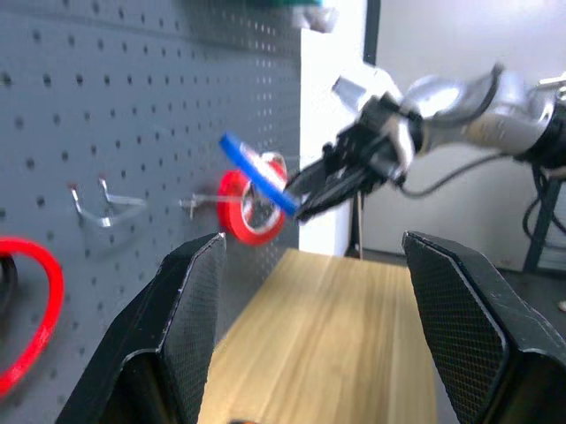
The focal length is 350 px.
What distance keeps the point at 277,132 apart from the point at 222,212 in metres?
0.22

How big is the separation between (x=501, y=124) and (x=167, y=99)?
0.32 metres

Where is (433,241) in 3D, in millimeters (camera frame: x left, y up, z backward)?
(-39, -7, -91)

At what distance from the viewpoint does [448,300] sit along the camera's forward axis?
0.253 feet

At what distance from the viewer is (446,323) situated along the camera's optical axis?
0.255 feet

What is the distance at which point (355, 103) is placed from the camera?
328 millimetres

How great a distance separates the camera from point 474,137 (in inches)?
13.99

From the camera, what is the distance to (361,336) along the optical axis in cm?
48.9

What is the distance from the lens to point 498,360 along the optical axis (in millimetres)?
60

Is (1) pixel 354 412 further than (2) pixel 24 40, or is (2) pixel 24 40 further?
(1) pixel 354 412

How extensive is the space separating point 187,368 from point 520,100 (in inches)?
15.46

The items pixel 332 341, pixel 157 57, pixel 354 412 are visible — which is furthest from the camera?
pixel 332 341

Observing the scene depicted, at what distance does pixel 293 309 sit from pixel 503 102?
39.0cm

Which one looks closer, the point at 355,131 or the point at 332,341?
the point at 355,131

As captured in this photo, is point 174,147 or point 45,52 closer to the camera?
point 45,52

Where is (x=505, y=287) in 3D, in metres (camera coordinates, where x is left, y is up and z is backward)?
(-0.045, -0.015, -0.069)

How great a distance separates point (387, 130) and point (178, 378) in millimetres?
305

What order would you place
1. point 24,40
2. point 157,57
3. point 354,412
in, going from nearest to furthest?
point 24,40, point 157,57, point 354,412

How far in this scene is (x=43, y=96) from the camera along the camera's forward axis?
212 millimetres

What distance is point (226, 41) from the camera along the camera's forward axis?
1.312 feet

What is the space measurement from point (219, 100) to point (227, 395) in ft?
1.12

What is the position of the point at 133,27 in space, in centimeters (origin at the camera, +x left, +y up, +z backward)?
(11.8, 14.7, -27.2)

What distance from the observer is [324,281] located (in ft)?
2.05
